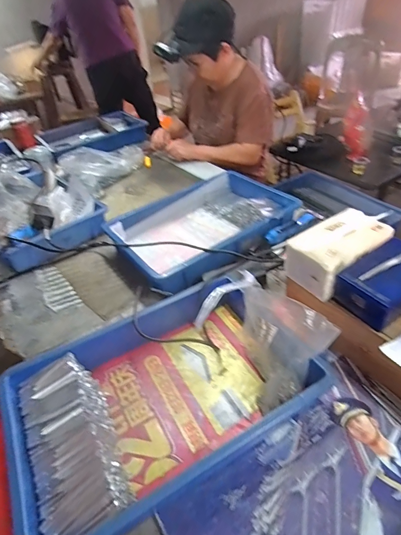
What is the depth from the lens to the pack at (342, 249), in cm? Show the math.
Opposite edges: (385, 213), (308, 291)
Real size parallel to the image plane ≈ 19.0 cm
Apparent size = √((385 - 308)² + (291 - 213)²) = 110 px
Focal length ≈ 340 px
Depth = focal length × real size / apparent size = 340 × 19.0 / 110 = 58.7 cm
